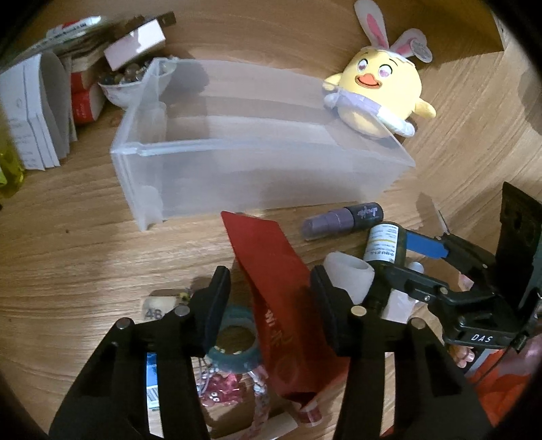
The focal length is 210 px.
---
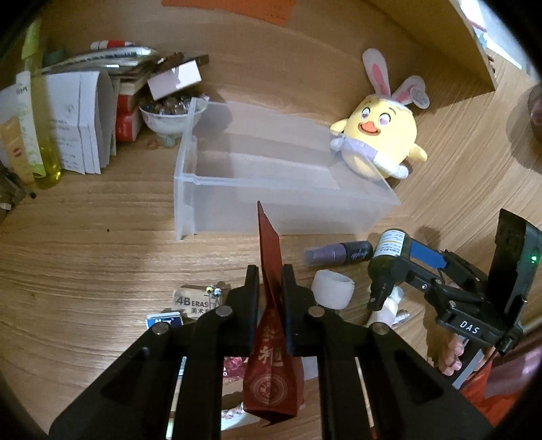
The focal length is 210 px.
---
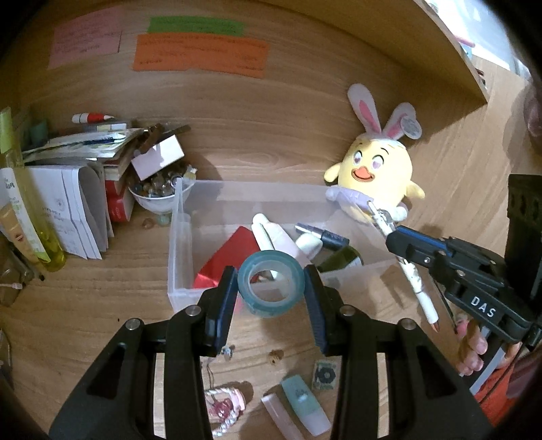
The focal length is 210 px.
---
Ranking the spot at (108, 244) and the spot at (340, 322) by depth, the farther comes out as the spot at (108, 244).
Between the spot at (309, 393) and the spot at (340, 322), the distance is 6 inches.
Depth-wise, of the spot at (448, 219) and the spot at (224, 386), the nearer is the spot at (224, 386).
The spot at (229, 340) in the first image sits 5 inches from the camera.
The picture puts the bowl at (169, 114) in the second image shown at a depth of 9 inches.
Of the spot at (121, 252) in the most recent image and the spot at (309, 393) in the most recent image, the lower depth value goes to the spot at (309, 393) in the most recent image.
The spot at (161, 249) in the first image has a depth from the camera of 5 inches.
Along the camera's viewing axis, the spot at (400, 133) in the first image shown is 10 inches out.
